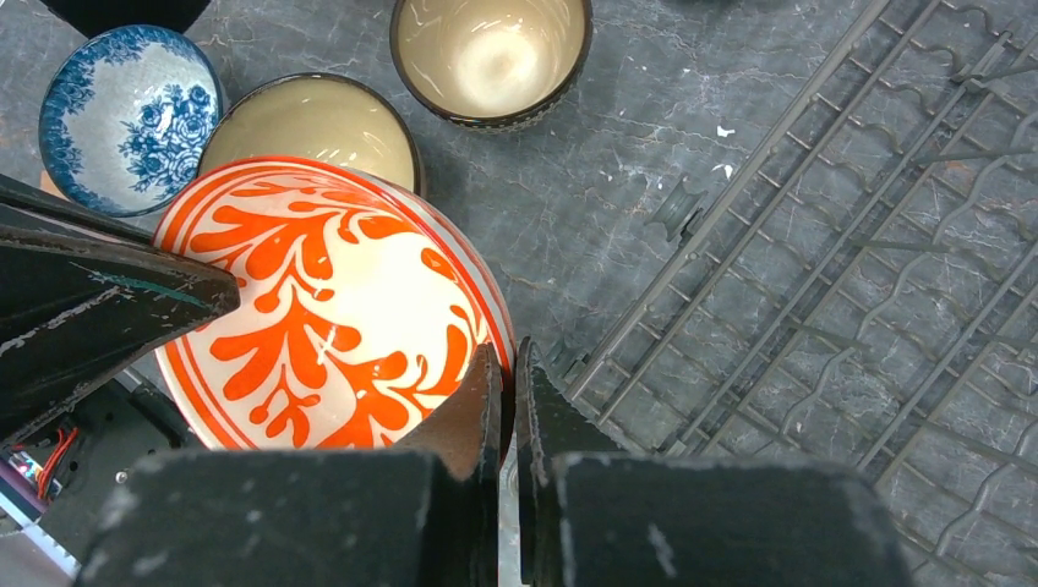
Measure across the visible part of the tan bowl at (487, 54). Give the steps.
Actual size ≈ 10.4 cm
Edge pixels: (394, 64), (582, 64)
Size in pixels = 582 − 394 = 188 px
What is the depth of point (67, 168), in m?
0.32
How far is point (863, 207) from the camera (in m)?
0.31
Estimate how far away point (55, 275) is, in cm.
12.1
